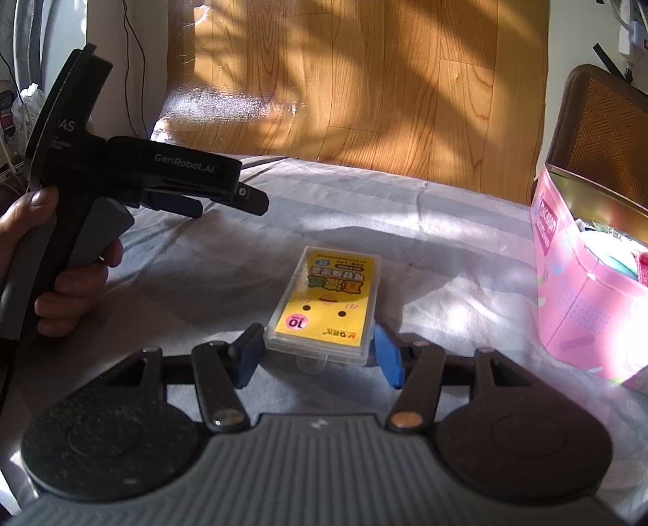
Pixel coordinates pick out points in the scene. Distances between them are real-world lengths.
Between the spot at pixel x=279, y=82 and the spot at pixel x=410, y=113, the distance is 245 millimeters.
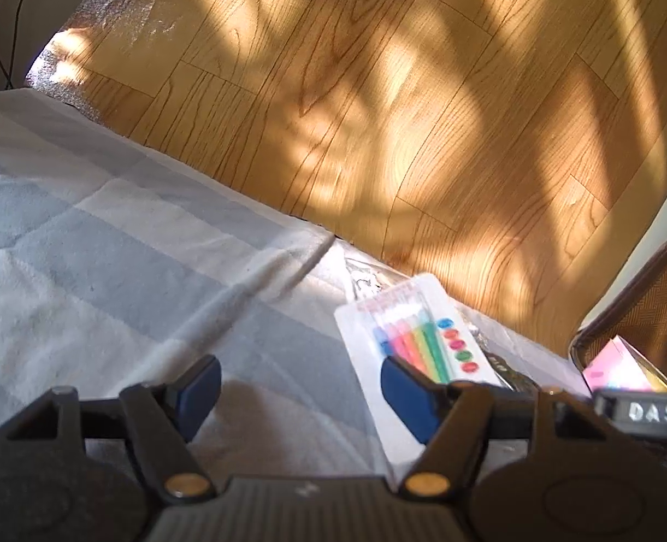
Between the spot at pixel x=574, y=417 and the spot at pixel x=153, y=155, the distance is 340 millimeters.
